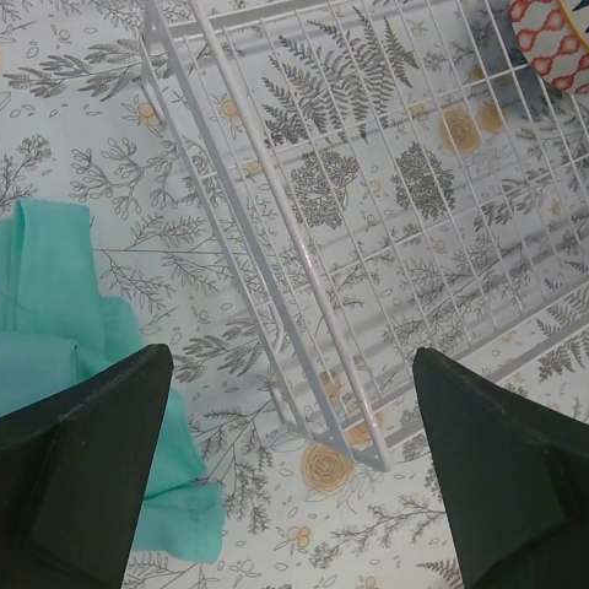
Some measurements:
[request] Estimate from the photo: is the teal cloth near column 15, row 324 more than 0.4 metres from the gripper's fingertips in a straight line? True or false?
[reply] False.
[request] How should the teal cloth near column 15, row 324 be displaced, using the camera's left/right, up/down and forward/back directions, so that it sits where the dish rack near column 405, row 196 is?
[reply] Right 0.240 metres, up 0.095 metres and forward 0.121 metres.
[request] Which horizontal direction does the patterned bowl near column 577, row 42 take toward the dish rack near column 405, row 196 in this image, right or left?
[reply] Left.
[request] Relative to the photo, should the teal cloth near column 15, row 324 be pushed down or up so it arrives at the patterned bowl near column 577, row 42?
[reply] Up.
